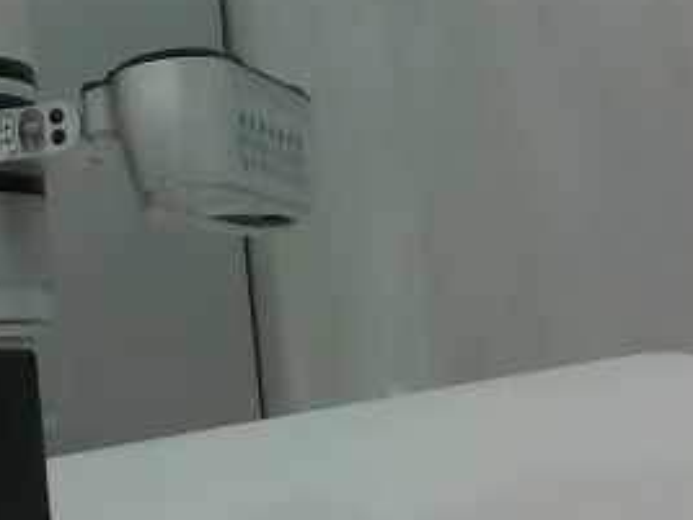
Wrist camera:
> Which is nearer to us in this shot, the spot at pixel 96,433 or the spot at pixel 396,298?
spot at pixel 396,298
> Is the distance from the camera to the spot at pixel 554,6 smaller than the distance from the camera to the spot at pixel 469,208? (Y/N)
Y
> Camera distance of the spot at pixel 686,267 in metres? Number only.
1.32
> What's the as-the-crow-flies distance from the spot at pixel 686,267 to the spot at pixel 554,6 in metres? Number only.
0.28
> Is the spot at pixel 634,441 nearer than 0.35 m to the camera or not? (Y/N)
N
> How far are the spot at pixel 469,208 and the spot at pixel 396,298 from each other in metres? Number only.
0.27
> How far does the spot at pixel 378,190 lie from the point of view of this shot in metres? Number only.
1.91
